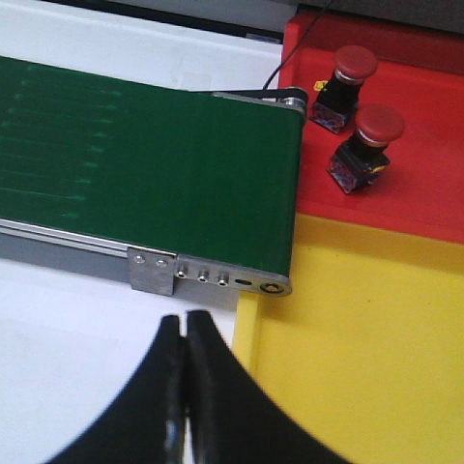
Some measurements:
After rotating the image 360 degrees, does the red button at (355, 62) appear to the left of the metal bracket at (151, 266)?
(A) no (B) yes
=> A
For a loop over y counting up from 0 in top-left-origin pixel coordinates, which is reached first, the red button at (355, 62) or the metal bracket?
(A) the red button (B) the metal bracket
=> A
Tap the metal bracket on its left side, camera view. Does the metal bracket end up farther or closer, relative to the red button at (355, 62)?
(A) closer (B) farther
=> A
